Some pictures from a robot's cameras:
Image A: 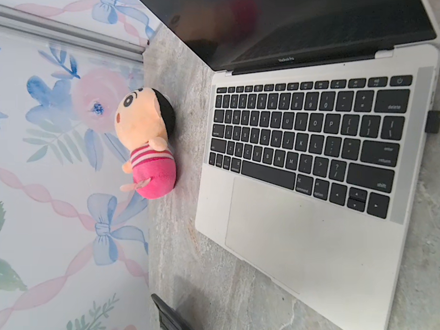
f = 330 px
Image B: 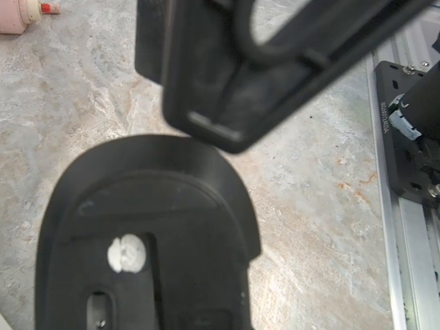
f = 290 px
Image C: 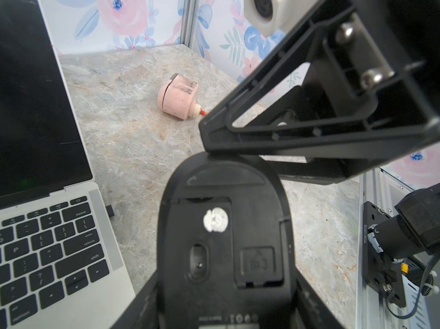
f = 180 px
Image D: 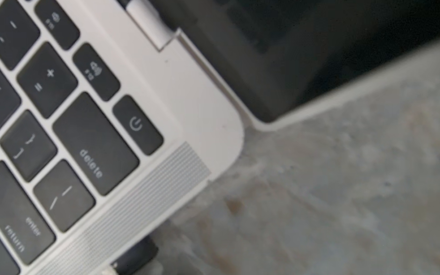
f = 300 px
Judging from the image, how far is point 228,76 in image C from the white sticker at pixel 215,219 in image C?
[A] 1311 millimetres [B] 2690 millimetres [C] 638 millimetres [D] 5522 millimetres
C
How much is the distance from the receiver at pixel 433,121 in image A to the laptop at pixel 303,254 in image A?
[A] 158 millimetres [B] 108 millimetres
A
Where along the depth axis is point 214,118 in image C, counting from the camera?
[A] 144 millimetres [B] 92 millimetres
B
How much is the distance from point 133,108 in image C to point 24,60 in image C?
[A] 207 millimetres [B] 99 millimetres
A
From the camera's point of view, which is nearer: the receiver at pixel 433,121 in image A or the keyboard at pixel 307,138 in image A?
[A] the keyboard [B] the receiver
B
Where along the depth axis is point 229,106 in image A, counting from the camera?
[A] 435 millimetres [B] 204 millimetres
A
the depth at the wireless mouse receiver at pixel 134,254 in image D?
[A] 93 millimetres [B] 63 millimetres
A
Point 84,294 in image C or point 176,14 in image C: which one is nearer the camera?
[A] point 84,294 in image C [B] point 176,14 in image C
A
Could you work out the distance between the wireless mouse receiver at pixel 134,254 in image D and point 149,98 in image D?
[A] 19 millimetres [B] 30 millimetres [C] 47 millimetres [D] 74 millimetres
C
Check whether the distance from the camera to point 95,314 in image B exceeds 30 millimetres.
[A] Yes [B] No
A
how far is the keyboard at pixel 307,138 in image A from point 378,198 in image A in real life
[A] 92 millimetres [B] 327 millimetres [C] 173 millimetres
A
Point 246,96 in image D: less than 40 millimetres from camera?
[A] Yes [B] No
B
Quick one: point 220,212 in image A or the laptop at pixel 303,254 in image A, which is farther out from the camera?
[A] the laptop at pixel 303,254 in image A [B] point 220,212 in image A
B
